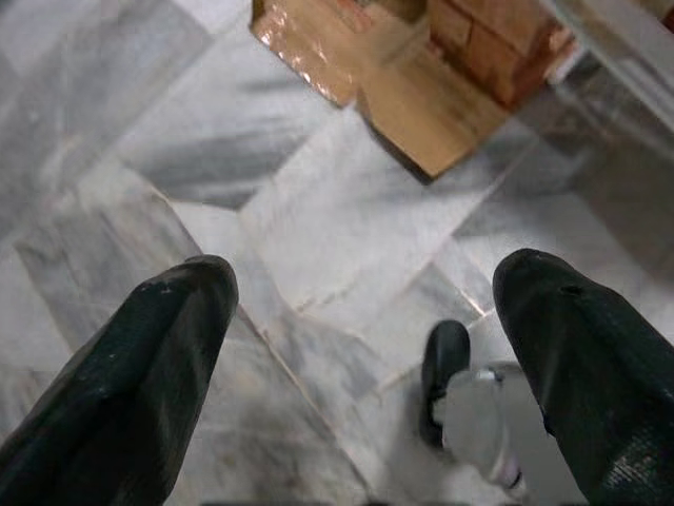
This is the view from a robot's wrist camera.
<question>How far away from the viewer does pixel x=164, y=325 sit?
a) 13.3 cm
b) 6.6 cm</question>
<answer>b</answer>
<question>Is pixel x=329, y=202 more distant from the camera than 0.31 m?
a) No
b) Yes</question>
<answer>b</answer>
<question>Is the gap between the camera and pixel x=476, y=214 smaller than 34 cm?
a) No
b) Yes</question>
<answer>a</answer>
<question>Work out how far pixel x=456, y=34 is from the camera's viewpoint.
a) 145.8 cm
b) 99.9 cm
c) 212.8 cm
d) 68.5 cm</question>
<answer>d</answer>
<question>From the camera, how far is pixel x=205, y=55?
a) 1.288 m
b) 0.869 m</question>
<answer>b</answer>
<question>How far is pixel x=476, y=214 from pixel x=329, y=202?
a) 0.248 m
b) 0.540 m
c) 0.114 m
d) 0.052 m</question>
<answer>a</answer>
